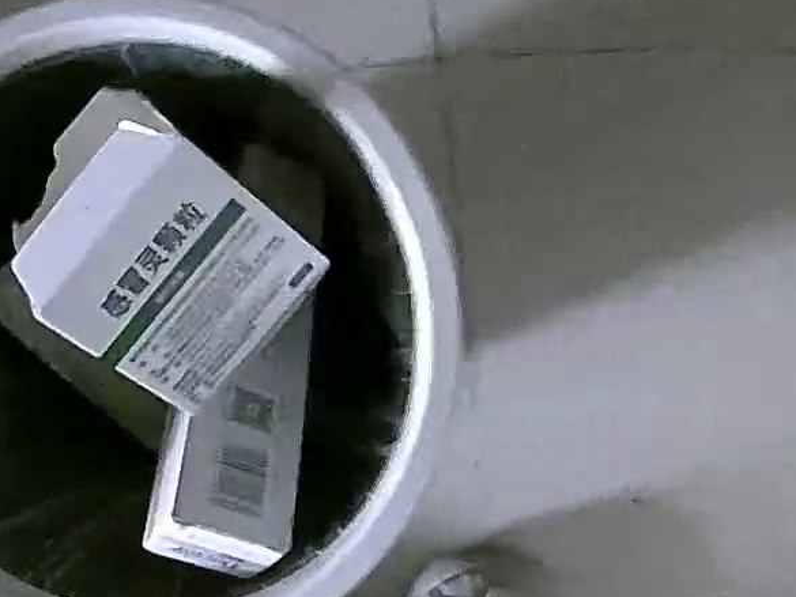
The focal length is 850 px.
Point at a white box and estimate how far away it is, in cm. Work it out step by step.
Position in the image: (155, 261)
Edge pixels: (74, 343), (224, 170)
Apparent span = √((224 − 74)² + (343 − 170)²) = 229 px
Actual span ≈ 7.6 cm
Distance from the camera = focal length × actual span / apparent span = 850 × 7.6 / 229 = 28.2 cm
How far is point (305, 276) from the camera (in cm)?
31.7
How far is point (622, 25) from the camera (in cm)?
52.2
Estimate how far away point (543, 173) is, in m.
0.540
